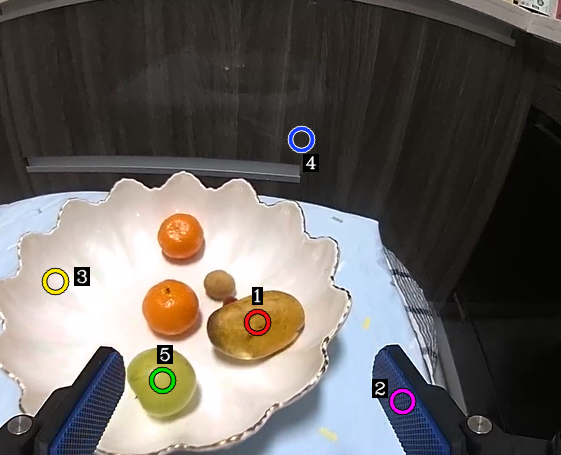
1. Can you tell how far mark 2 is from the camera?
8.8cm
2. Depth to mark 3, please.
28.5cm
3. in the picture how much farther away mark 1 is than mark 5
4.7cm
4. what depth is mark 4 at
62.6cm
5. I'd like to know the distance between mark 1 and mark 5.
7.9cm
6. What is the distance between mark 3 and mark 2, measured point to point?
31.0cm
